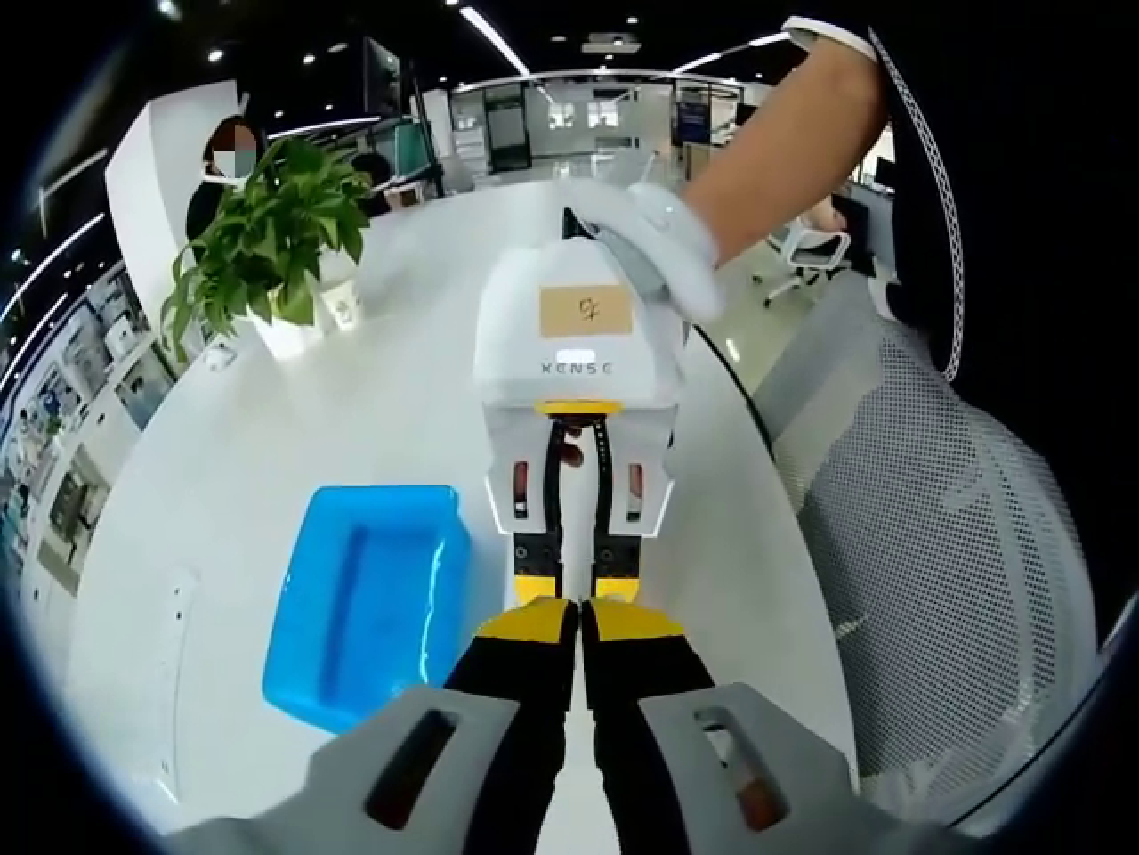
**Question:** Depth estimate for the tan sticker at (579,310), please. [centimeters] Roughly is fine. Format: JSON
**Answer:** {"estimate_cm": 10}

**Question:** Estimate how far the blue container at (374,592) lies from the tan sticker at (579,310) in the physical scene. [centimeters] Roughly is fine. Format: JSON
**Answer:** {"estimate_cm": 25}

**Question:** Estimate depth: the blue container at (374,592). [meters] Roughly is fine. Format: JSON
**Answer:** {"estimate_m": 0.23}

